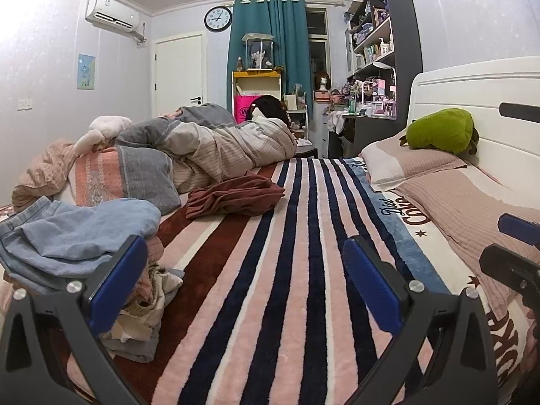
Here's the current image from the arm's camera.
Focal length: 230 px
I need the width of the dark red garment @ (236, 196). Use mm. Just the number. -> 109
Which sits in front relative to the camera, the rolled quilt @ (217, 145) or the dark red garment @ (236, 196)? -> dark red garment
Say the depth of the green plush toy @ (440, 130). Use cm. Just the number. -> 72.7
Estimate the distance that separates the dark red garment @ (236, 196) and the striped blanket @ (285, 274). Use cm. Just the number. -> 28.9
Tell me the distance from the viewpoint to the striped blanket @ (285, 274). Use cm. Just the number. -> 42.3
